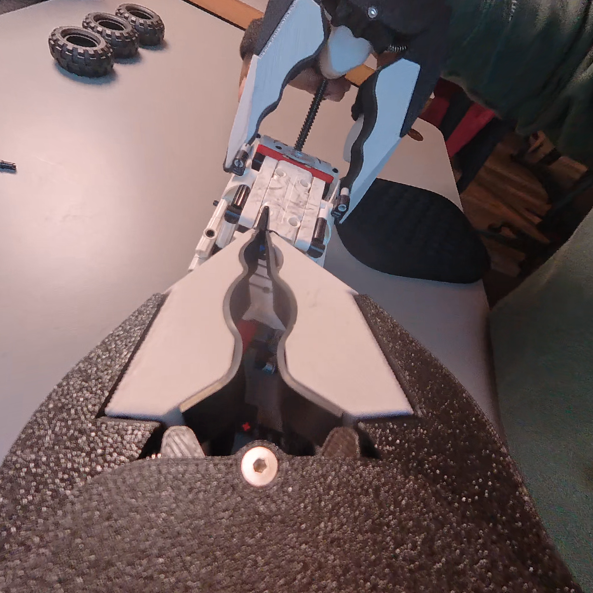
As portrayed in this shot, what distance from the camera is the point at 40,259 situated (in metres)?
0.182

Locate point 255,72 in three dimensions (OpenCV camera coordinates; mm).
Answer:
(-24, -127, 164)

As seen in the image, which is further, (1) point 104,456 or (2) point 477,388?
(2) point 477,388

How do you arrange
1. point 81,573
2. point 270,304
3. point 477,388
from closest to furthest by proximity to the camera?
point 81,573, point 270,304, point 477,388

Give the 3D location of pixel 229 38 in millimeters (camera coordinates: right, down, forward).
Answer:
(-105, -400, 440)

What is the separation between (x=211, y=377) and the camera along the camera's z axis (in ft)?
0.235

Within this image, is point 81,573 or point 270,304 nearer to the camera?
point 81,573

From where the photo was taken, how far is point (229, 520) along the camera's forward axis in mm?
48

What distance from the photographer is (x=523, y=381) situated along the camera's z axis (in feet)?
0.860

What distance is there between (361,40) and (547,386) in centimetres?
26.5

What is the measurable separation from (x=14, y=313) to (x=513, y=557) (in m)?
0.221

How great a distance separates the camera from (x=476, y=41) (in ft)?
0.859

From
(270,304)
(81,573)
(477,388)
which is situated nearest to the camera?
(81,573)

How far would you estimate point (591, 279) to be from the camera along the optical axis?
0.778ft

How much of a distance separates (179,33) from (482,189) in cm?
242.9

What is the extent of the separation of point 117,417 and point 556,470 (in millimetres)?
265

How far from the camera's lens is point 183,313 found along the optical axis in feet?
0.288

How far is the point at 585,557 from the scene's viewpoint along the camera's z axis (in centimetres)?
19.7

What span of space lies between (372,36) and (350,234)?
0.153 metres

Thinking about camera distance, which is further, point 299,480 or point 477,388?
point 477,388

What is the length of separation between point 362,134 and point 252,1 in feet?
1.581

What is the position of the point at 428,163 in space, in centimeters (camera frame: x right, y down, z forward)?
(19.5, -20.3, 47.3)

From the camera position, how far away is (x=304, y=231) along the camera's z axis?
0.165 meters
